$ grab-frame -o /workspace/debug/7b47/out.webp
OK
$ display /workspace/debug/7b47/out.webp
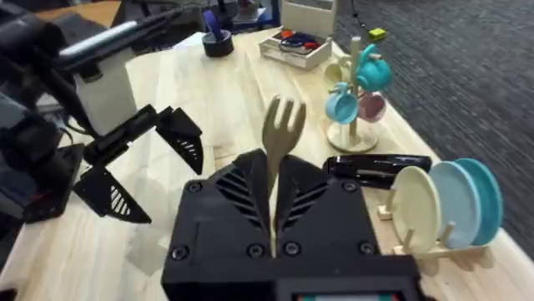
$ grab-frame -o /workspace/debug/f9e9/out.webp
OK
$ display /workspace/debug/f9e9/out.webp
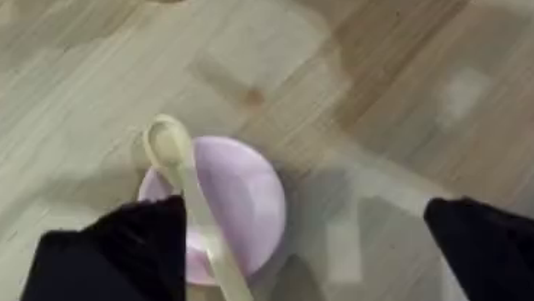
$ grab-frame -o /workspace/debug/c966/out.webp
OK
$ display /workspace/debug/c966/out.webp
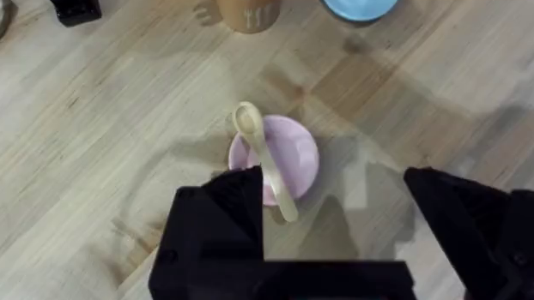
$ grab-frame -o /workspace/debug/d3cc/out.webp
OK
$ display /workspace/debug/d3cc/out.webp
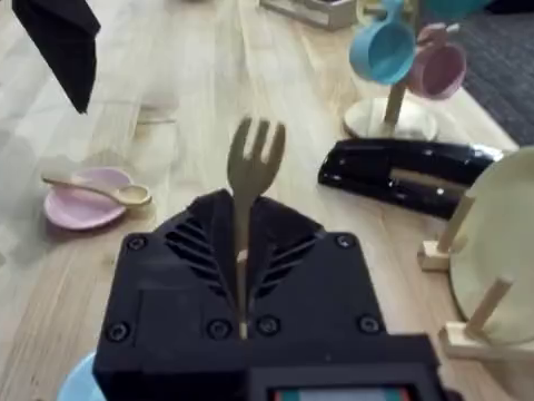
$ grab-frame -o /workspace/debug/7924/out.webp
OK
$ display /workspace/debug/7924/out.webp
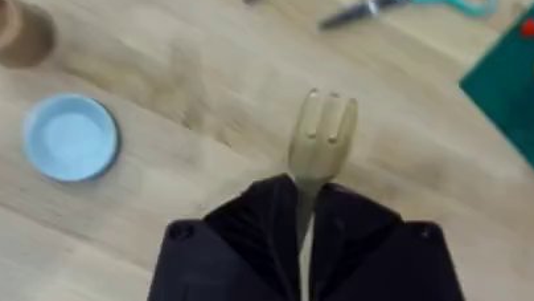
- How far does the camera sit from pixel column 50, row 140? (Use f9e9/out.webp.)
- 28.1cm
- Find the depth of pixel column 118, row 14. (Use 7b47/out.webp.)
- 154.7cm
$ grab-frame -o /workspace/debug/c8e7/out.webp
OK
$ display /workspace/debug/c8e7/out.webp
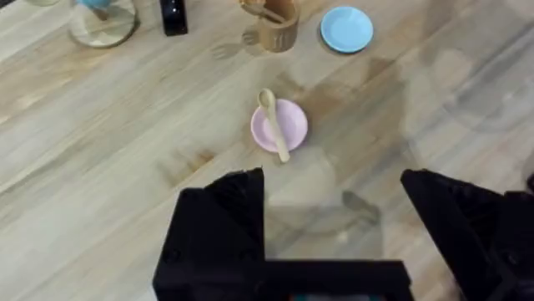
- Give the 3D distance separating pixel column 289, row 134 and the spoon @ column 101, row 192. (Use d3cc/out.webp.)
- 20.8cm
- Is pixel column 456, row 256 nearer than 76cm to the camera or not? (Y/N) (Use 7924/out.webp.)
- Y
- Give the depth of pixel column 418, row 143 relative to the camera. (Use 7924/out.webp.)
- 50.4cm
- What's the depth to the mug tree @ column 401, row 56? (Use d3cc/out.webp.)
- 38.5cm
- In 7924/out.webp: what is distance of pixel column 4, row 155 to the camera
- 46.1cm
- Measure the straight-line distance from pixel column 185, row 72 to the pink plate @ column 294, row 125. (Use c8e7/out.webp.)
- 18.1cm
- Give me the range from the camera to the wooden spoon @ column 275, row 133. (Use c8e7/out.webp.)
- 41.5cm
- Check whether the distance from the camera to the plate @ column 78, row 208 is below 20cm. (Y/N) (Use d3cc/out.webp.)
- N
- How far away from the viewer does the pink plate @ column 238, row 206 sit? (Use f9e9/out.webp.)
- 28.9cm
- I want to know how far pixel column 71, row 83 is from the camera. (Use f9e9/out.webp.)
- 28.9cm
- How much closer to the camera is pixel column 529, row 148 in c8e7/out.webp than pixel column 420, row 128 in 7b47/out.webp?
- 128.7cm
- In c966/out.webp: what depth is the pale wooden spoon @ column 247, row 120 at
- 27.4cm
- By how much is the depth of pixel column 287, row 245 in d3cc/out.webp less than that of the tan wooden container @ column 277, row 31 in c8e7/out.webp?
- 27.5cm
